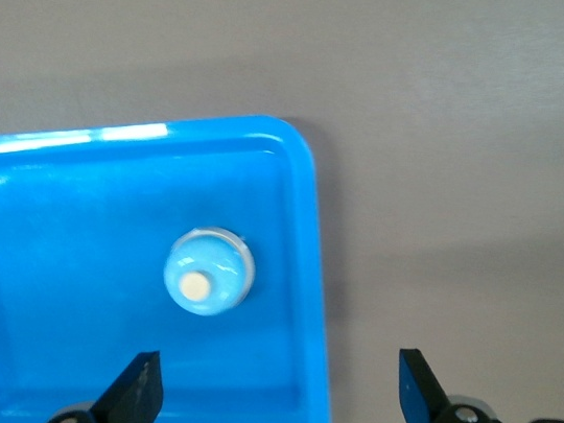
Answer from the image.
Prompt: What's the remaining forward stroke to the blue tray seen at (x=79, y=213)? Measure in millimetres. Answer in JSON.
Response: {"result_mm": 159}

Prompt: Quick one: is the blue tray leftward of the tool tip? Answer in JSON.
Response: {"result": true}

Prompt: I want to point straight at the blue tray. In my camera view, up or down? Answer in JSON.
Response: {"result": "up"}

